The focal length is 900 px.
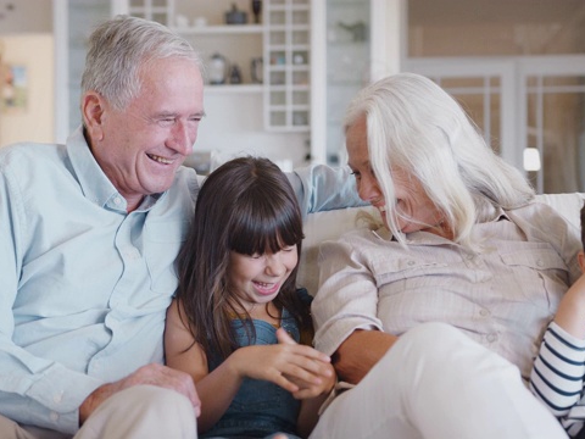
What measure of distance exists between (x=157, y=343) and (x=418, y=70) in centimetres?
634

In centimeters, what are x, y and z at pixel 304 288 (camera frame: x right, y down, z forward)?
(3, 15, 199)

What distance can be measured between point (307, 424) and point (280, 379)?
341mm

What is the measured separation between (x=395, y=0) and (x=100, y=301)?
5.75 metres

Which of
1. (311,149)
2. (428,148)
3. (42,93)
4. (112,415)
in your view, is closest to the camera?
(112,415)

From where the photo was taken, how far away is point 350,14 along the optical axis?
6.54 metres

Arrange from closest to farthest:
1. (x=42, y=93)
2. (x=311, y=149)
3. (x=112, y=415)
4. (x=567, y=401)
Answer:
(x=112, y=415) → (x=567, y=401) → (x=311, y=149) → (x=42, y=93)

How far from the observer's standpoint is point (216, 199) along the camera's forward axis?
5.81 feet

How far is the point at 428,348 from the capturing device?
4.06ft

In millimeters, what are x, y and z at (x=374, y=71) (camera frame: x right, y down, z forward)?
(596, -1073, 6499)

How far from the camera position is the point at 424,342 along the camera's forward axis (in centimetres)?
125

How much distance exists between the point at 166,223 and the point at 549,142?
6.41m

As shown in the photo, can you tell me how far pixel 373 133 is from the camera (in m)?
1.76

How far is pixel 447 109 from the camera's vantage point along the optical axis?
71.5 inches

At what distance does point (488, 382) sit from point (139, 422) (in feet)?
1.53

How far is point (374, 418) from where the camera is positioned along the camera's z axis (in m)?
1.32

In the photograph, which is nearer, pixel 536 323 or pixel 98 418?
pixel 98 418

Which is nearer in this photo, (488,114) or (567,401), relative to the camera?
(567,401)

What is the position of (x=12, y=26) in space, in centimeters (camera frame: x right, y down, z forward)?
(-228, -157, 736)

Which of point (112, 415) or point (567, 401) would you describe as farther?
point (567, 401)

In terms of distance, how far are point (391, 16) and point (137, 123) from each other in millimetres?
5517

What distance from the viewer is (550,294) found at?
5.55ft

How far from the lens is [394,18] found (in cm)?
700
